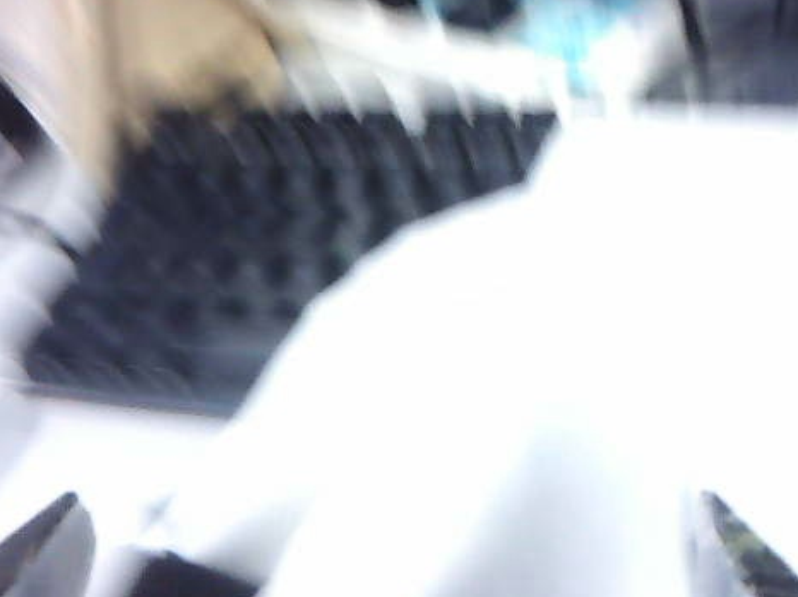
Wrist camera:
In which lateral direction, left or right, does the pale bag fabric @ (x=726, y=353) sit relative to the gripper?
right
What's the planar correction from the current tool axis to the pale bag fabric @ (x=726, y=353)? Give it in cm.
right: 6.4, then down: 3.5
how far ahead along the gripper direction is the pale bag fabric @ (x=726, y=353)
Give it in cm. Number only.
6.4
